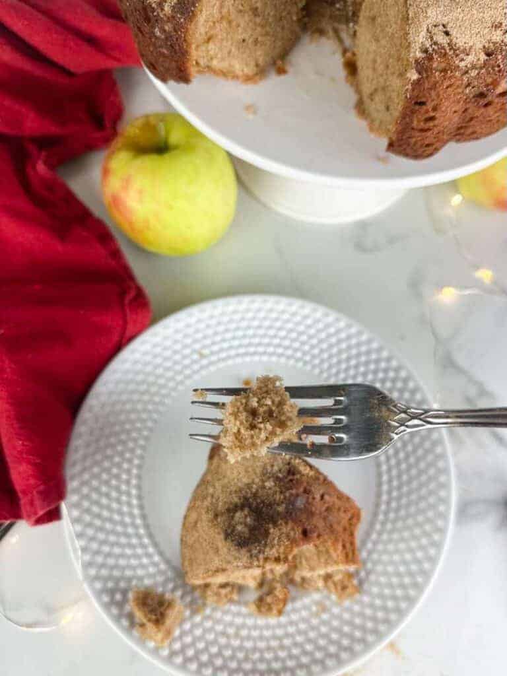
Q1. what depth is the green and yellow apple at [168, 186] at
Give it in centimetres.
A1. 44.0 cm

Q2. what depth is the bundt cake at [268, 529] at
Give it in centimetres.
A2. 40.1 cm

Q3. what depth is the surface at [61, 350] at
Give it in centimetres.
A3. 43.3 cm

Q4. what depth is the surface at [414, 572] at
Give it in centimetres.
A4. 40.7 cm

